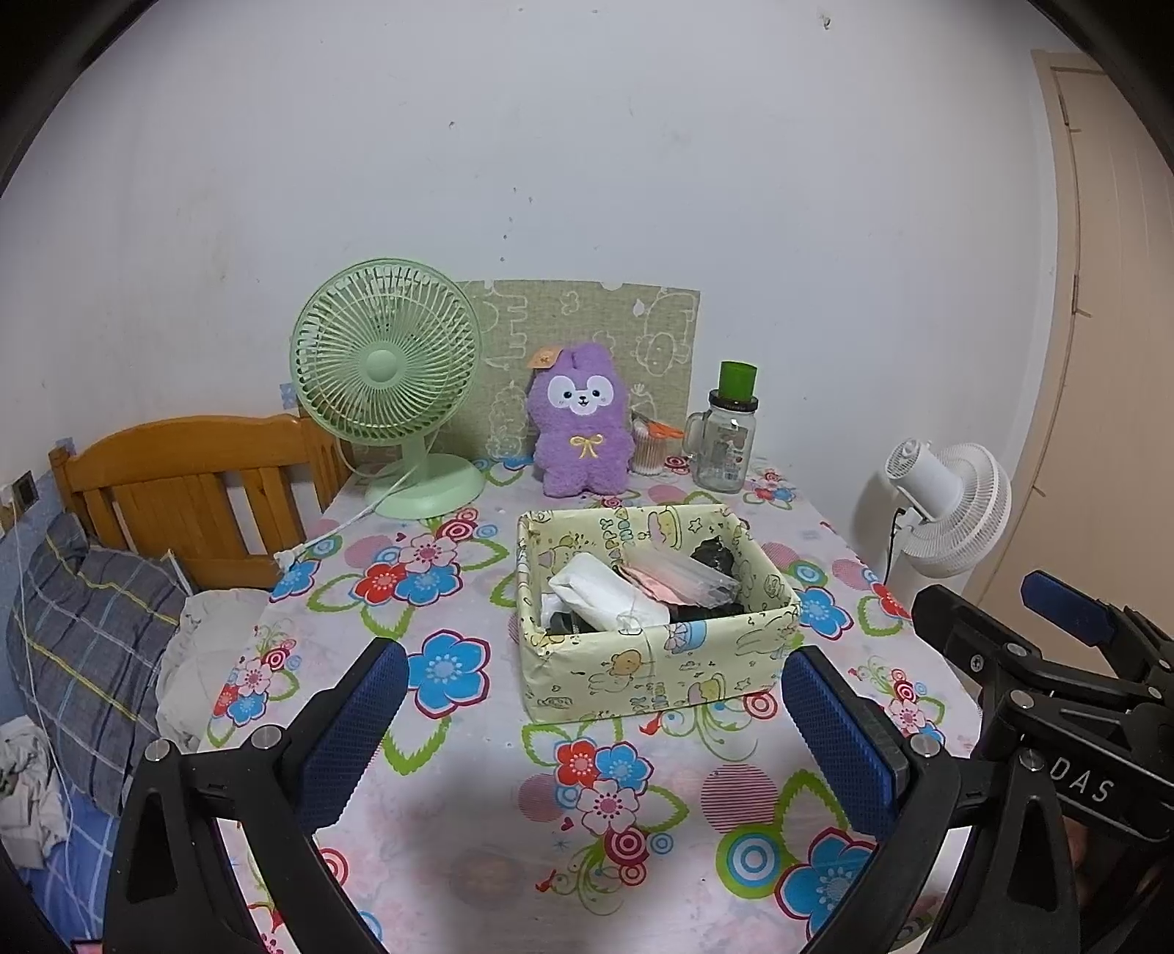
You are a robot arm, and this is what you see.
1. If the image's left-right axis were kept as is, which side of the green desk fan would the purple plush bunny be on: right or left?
Right.
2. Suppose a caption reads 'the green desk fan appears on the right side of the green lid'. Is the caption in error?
Yes.
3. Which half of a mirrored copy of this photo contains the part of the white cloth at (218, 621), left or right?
Right.
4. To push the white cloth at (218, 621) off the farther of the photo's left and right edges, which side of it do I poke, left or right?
Left.
